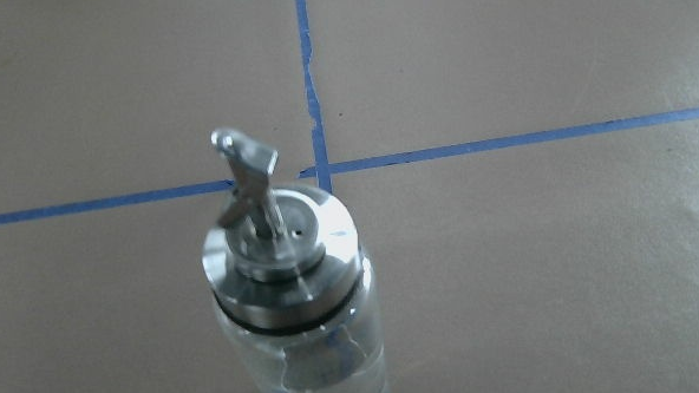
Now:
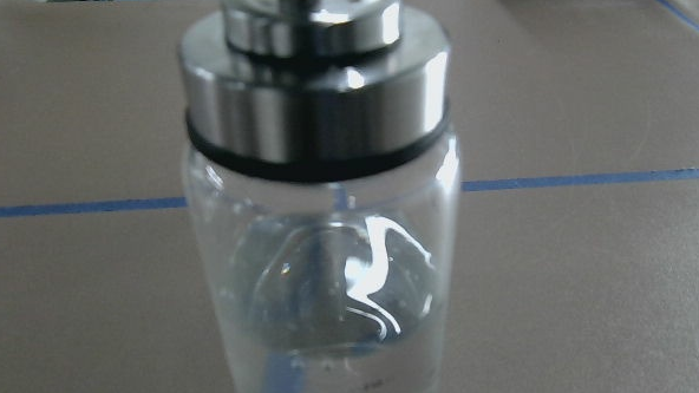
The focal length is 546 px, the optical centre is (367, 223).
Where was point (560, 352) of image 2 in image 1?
[488, 304]
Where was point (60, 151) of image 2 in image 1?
[83, 143]
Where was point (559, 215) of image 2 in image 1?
[501, 178]
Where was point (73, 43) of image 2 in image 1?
[62, 9]
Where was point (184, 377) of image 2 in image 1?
[222, 344]
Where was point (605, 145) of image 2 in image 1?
[549, 98]
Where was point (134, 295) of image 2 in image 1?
[173, 280]
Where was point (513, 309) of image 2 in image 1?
[456, 271]
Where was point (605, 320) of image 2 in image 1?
[524, 275]
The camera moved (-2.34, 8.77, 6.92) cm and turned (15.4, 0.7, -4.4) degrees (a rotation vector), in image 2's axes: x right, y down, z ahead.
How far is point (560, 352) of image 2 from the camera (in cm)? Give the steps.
In image 1: (488, 304)
Lens distortion: small
Corrected for the turn = (488, 304) rotated by (-15.4, -0.7, 4.4) degrees = (478, 474)
Shift in y = 474 - 352 = 122 px
Pixels from centre = 474 - 223 = 251 px
Depth = (focal length * move down - pixels from centre * move ahead) / shift = (546 * 8.77 - 251 * 6.92) / 122 = (4788.42 - 1736.92) / 122 = 3051.5 / 122 = 25.0 cm
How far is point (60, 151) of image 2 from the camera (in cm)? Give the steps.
In image 1: (83, 143)
Lens distortion: small
Corrected for the turn = (83, 143) rotated by (-15.4, -0.7, 4.4) degrees = (78, 269)
Shift in y = 269 - 151 = 118 px
Pixels from centre = 269 - 223 = 46 px
Depth = (focal length * move down - pixels from centre * move ahead) / shift = (546 * 8.77 - 46 * 6.92) / 118 = (4788.42 - 318.32) / 118 = 4470.1 / 118 = 37.9 cm
